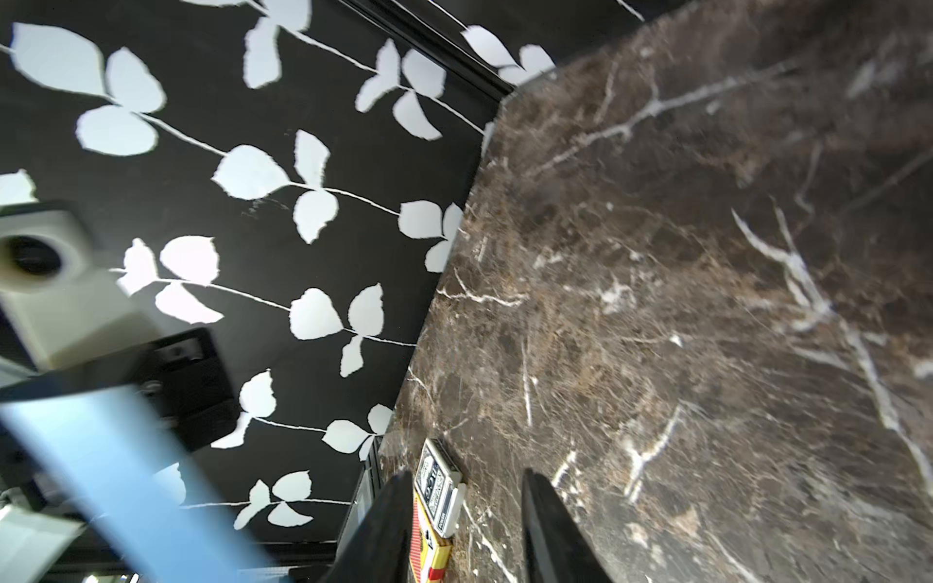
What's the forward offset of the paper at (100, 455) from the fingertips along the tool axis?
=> 4.2 centimeters
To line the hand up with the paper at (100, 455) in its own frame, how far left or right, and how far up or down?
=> 16.9 centimeters to the left / 4.0 centimeters down
